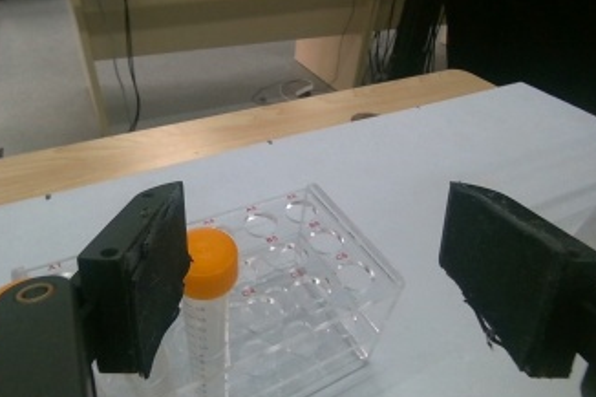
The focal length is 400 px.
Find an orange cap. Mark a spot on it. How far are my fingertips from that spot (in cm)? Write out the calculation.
Where the fingertips would meet: at (309, 210), depth: about 11.2 cm
Orange cap: at (211, 278), depth: about 11.6 cm
Forward = object depth - fingertip depth = 11.6 - 11.2 = 0.4 cm
Right of the fingertips: about -2.8 cm
Down from the fingertips: about 2.0 cm
Distance = sqrt(forward^2 + right^2 + down^2) = sqrt(0.4^2 + (-2.8)^2 + 2.0^2) = 3.5 cm
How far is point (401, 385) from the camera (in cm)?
21.7
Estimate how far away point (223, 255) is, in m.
0.12
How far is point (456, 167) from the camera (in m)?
0.38
